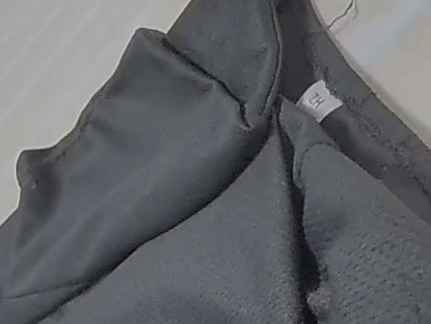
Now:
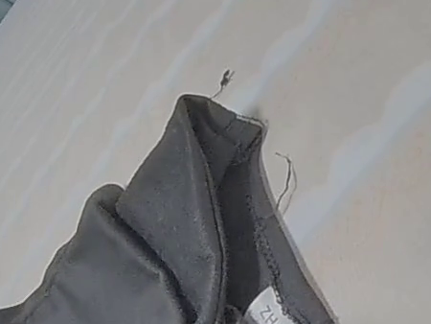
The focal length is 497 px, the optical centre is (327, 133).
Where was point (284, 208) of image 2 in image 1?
[339, 29]
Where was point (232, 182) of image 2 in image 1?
[286, 10]
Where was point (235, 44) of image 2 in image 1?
out of view
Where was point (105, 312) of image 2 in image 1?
[147, 133]
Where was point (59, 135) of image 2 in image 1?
[88, 4]
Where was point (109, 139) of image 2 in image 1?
out of view
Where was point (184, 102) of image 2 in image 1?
out of view
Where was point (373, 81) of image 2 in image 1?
out of view
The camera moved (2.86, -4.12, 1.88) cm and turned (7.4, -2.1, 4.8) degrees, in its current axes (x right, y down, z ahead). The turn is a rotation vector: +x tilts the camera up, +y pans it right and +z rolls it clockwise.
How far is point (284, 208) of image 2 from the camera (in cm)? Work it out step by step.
Match in image 1: (339, 29)
Lens distortion: small
Corrected for the turn = (339, 29) rotated by (-7.4, 2.1, -4.8) degrees = (351, 93)
Parallax in y = 93 - 208 = -115 px
Pixels from centre = 93 - 133 = -40 px
Depth = (focal length * move down - pixels from centre * move ahead) / parallax = (497 * (-4.12) - (-40) * 1.88) / (-115) = (-2047.64 - (-75.2)) / (-115) = -1972.44 / (-115) = 17.2 cm
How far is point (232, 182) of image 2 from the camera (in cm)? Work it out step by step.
Match in image 1: (286, 10)
Lens distortion: small
Corrected for the turn = (286, 10) rotated by (-7.4, 2.1, -4.8) degrees = (298, 80)
Parallax in y = 80 - 182 = -102 px
Pixels from centre = 80 - 133 = -53 px
Depth = (focal length * move down - pixels from centre * move ahead) / parallax = (497 * (-4.12) - (-53) * 1.88) / (-102) = (-2047.64 - (-99.64)) / (-102) = -1948 / (-102) = 19.1 cm
